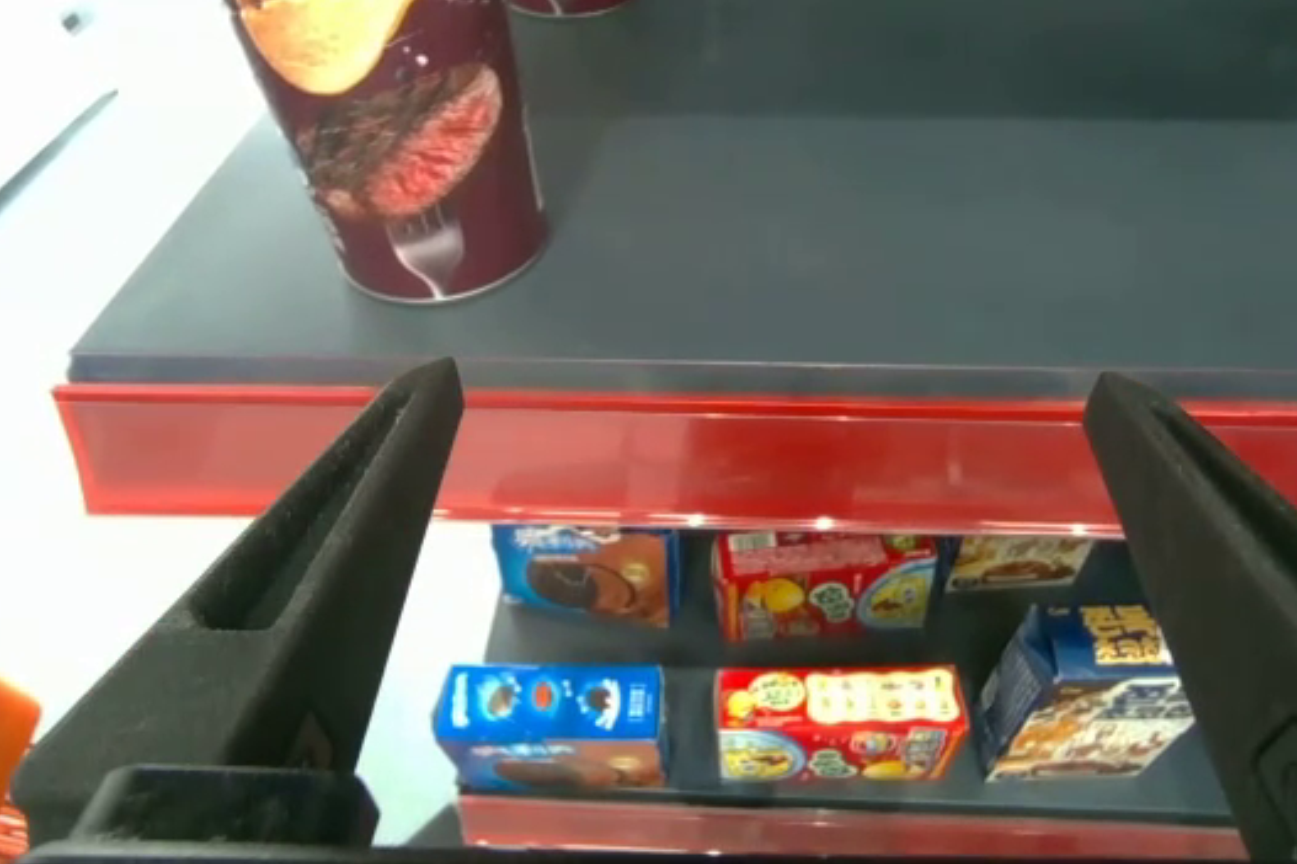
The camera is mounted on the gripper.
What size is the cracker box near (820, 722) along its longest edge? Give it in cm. 14.9
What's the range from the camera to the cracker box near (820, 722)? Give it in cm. 47.3
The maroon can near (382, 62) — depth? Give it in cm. 18.2
